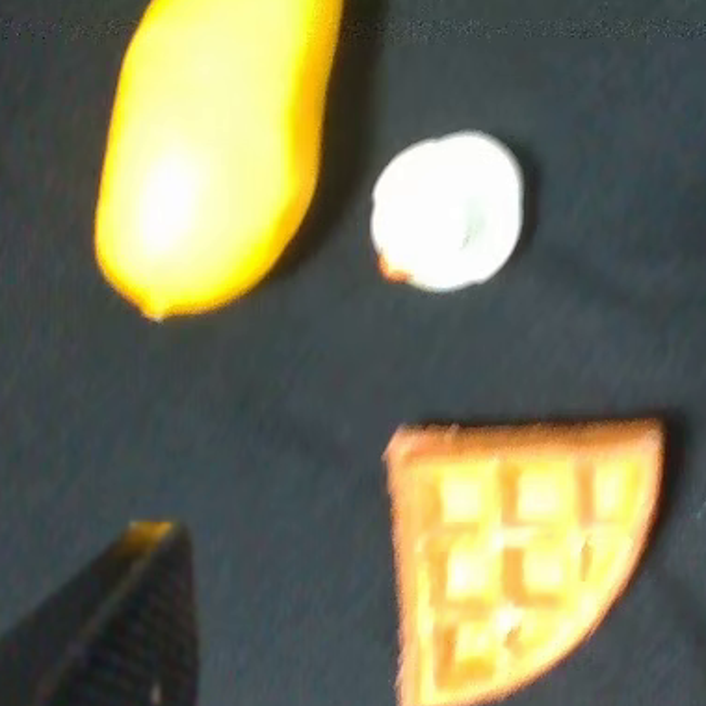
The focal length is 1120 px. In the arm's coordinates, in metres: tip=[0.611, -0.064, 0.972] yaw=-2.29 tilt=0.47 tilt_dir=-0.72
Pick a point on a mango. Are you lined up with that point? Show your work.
Mango: at (220, 119)
Going straight down, the gripper lands at: (468, 468)
Error right in the image ≈ -0.069 m
Error up in the image ≈ 0.100 m
Image right, in the arm's axes = (cos(yaw), sin(yaw)) = (cos(-2.29), sin(-2.29)) = (-0.659, -0.752)
Image up, in the arm's axes = (-sin(yaw), cos(yaw)) = (0.752, -0.659)
Move = error right × image right + error up × image up = -0.069 × (-0.659, -0.752) + 0.100 × (0.752, -0.659) = (0.121, -0.014) m
Target = tip + move = (0.611, -0.064) + (0.121, -0.014) = (0.732, -0.078) m
Length of the move = √(0.121² + (-0.014)²) = 0.122 m
Lined up (within 0.02 m)? 0.122 ≥ 0.02, so no
